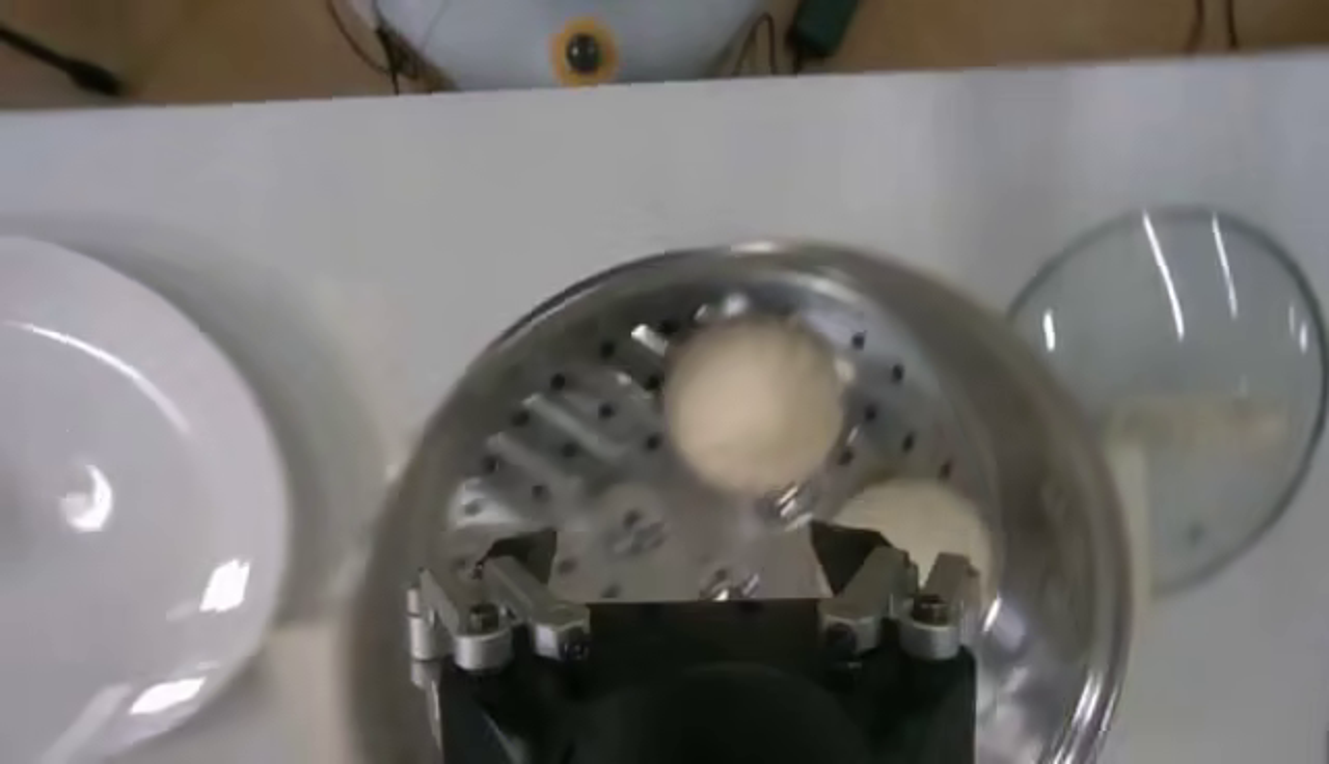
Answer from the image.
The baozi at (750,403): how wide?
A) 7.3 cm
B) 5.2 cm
A
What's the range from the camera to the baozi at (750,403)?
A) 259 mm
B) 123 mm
A
